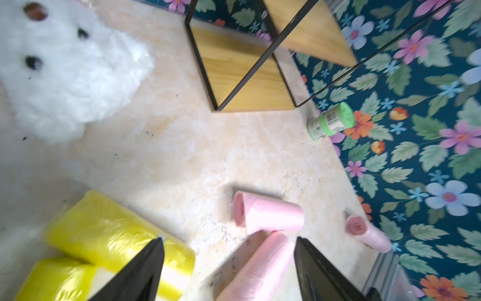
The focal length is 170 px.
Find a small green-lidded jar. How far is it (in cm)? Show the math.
Position in the image: (336, 119)
Endpoints: (326, 111), (335, 133)
Apparent size = sqrt((335 - 326)**2 + (133 - 111)**2) = 24 px
Real size ~ 6.5 cm
Depth = focal length * real size / apparent size = 170 * 6.5 / 24 = 46.0 cm
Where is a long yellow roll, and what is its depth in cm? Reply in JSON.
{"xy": [99, 232], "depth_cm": 15.5}
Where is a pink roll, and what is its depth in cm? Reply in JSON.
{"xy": [261, 212], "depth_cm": 26.7}
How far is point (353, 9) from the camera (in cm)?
53.8
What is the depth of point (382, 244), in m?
0.458
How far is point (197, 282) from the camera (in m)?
0.226
